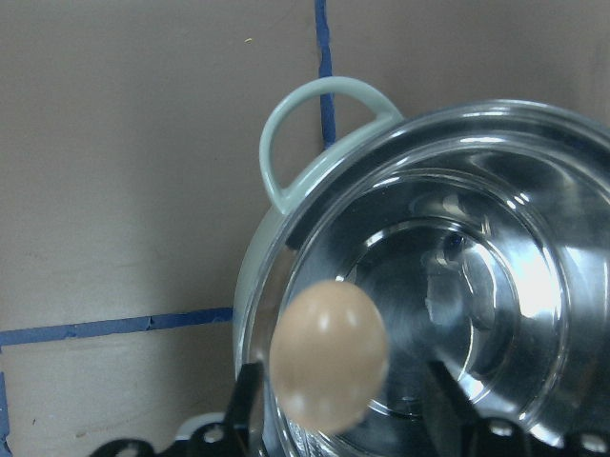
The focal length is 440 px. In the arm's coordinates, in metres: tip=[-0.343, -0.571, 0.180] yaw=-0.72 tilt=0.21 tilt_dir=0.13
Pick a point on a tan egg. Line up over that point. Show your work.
Tan egg: pixel (329, 343)
Spot straight below the gripper: (319, 354)
Error right in the picture ≈ 0.005 m
Error up in the picture ≈ 0.005 m
Picture right, in the arm's axes = (cos(yaw), sin(yaw)) = (cos(-0.72), sin(-0.72)) = (0.752, -0.659)
Picture up, in the arm's axes = (-sin(yaw), cos(yaw)) = (0.659, 0.752)
Move = error right × picture right + error up × picture up = 0.005 × (0.752, -0.659) + 0.005 × (0.659, 0.752) = (0.007, 0.000) m
Target = tip + move = (-0.343, -0.571) + (0.007, 0.000) = (-0.336, -0.571) m
Length of the move = √(0.007² + 0.000²) = 0.007 m
Lined up to begin with (within 0.02 m)? 0.007 < 0.02, so yes
